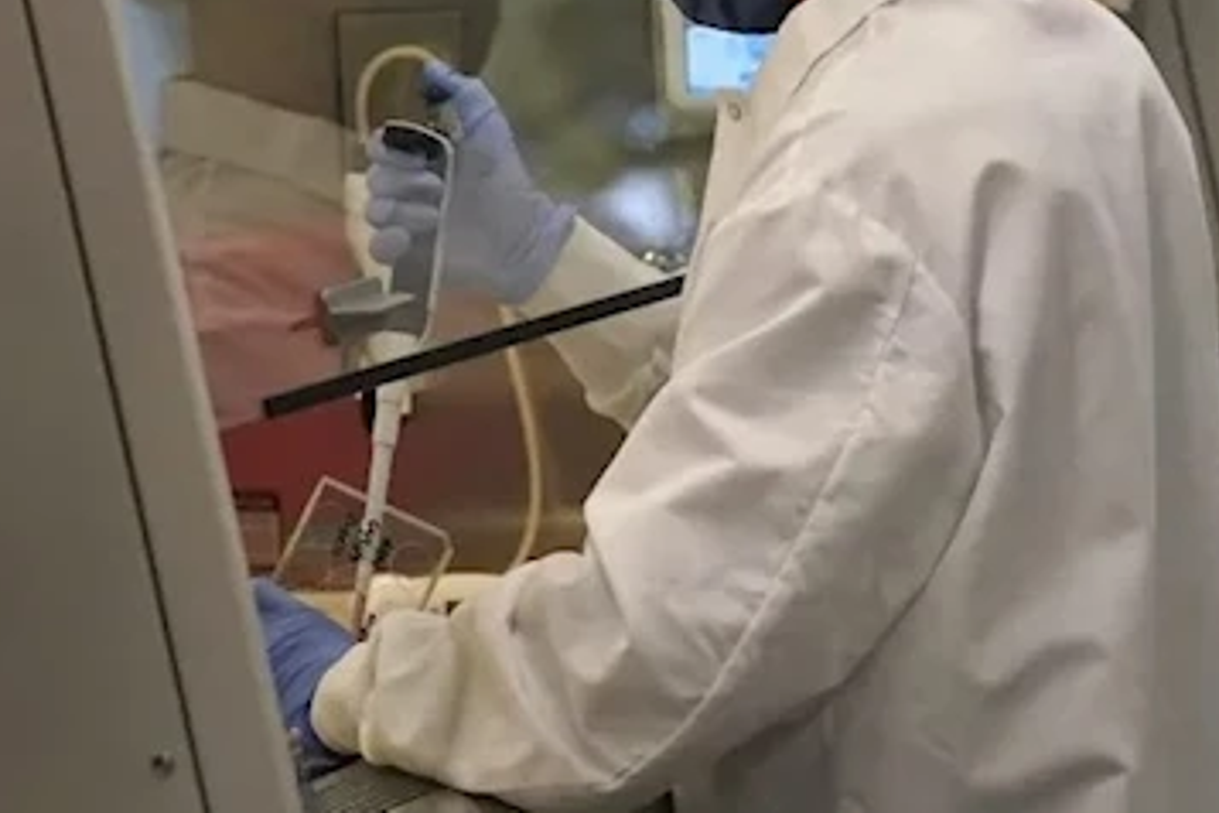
Operator: Along the viewing direction, how far away is the pipette?
Robot: About 2.25 m
Operator: Tell which is farther away: the cord or the spot at (667, 613).
Robot: The cord
Operator: How much distance lies between the pipette at (401, 343) and the spot at (1063, 223), point to point?
Robot: About 0.39 m
